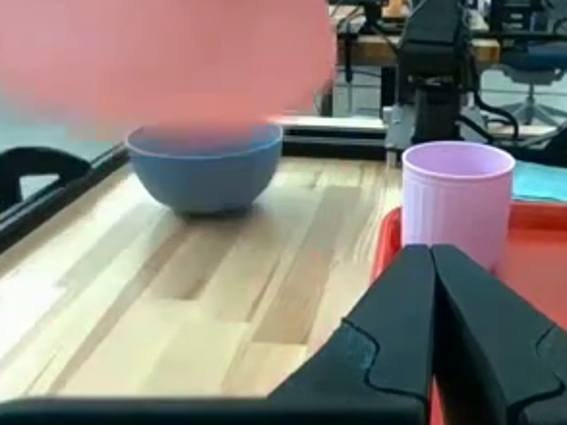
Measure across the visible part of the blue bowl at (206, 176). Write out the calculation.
Real size ≈ 12.7 cm
Edges: (137, 172), (276, 168)
Size in pixels = √((276 − 137)² + (172 − 168)²) = 139 px
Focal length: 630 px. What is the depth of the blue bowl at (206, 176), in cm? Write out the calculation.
Distance from the camera = focal length × real size ÷ size in pixels = 630 × 12.7 ÷ 139 = 57.6 cm
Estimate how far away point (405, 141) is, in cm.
77.7
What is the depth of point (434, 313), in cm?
8.2
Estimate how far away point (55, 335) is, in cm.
42.2
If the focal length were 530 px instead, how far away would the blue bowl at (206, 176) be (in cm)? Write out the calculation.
Distance from the camera = focal length × real size ÷ size in pixels = 530 × 12.7 ÷ 139 = 48.4 cm
